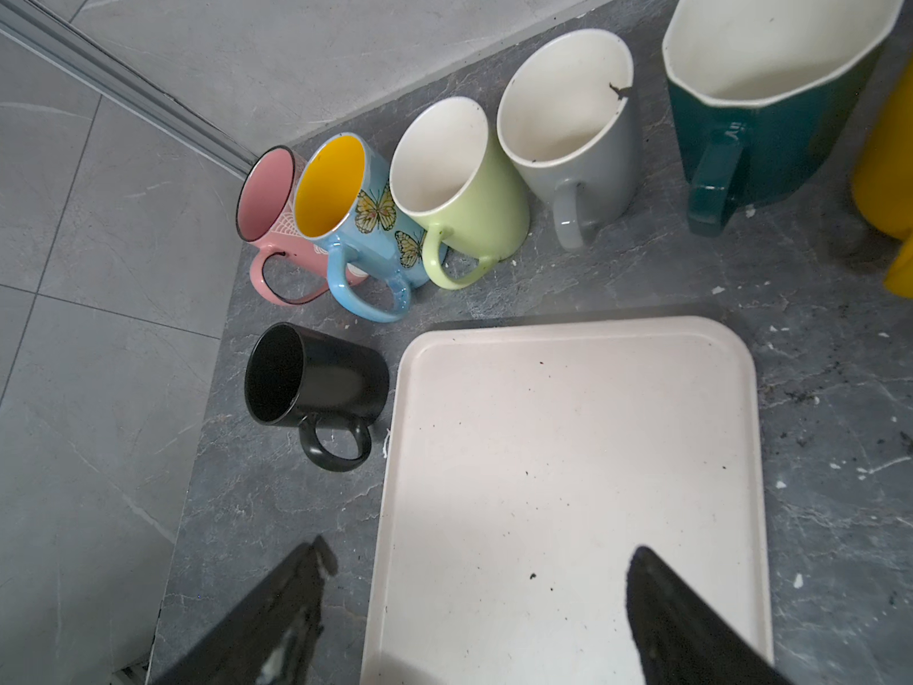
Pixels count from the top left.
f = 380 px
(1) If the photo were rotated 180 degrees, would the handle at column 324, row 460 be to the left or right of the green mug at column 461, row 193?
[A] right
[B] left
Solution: [A]
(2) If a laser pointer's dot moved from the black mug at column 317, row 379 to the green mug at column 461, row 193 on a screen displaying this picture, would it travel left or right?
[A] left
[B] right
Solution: [B]
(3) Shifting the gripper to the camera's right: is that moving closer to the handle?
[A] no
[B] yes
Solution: [A]
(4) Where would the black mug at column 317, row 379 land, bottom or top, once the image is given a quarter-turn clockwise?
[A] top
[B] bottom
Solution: [A]
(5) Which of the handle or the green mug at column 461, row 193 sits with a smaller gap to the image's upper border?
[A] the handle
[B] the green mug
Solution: [B]
